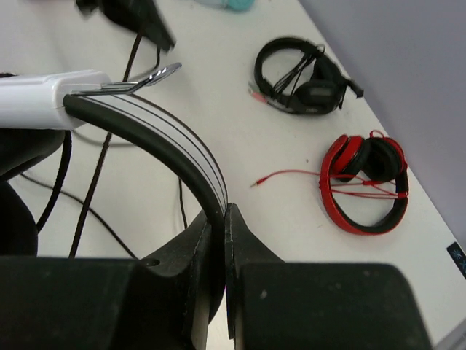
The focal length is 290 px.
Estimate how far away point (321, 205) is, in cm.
53.2
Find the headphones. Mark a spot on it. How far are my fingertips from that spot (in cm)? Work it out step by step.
Where the fingertips would meet: at (221, 211), depth ≈ 14.9 cm
Headphones: at (319, 95), depth ≈ 53.2 cm
Forward = object depth - fingertip depth = 53.2 - 14.9 = 38.3 cm
Right of the fingertips ≈ 16.7 cm
Down from the fingertips ≈ -17.4 cm
Straight-line distance = √(forward² + right² + down²) = √(38.3² + 16.7² + (-17.4)²) = 45.3 cm
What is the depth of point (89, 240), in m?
0.426
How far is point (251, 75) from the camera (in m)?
0.597
